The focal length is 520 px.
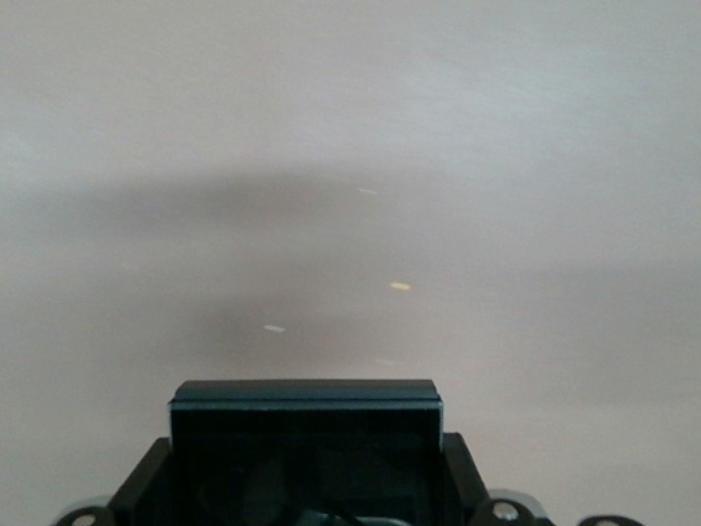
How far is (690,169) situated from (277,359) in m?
0.273

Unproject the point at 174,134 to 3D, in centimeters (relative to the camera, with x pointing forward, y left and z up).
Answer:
(30.7, 10.4, 7.6)

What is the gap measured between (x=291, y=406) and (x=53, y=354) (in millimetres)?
270

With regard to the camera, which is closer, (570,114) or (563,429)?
(570,114)

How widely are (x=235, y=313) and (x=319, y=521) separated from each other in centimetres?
20.5

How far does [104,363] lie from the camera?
0.337 meters

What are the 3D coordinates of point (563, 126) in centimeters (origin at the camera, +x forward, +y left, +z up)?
(30.1, -12.3, 7.9)

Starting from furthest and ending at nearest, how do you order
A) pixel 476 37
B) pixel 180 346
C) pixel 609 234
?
pixel 180 346 > pixel 609 234 > pixel 476 37

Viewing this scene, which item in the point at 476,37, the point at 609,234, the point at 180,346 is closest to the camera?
the point at 476,37

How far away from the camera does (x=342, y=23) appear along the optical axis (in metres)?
0.293

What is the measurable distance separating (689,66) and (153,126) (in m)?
0.309

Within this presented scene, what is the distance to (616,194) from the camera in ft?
1.012

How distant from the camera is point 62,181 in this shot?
314 mm

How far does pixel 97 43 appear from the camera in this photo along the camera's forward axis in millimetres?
298

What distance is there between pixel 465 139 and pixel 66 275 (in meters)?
0.259

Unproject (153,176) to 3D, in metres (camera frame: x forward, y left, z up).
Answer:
(0.312, 0.119, 0.052)

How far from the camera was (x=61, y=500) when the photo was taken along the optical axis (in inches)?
14.14

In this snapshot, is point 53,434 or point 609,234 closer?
point 609,234

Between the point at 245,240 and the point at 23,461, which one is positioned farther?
the point at 23,461

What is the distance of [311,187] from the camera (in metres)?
0.312

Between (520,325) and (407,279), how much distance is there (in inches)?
3.02

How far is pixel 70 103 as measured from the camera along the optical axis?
0.305m

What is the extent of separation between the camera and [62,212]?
0.318m
